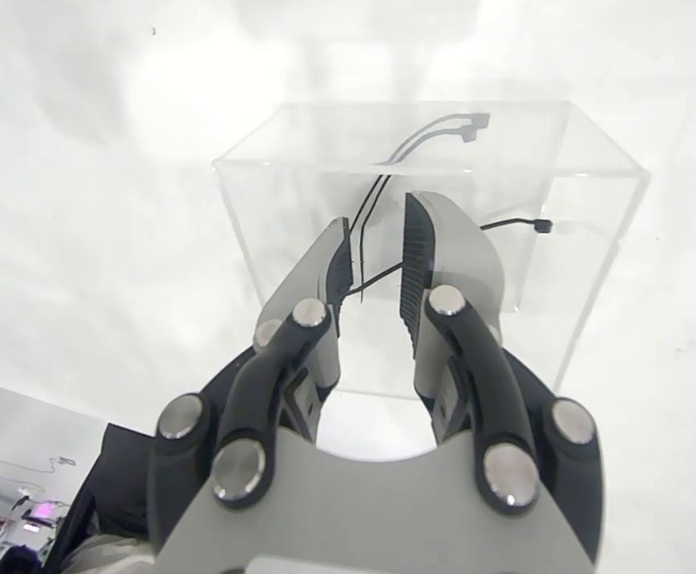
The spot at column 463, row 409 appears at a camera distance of 0.08 m.
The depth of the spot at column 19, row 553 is 0.82 m.
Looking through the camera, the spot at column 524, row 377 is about 0.08 m away.
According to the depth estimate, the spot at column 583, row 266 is 0.13 m from the camera.
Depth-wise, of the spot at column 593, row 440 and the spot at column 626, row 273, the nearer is the spot at column 593, row 440.
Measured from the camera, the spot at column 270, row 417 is 0.07 m away.
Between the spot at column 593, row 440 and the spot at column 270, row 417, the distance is 0.06 m.
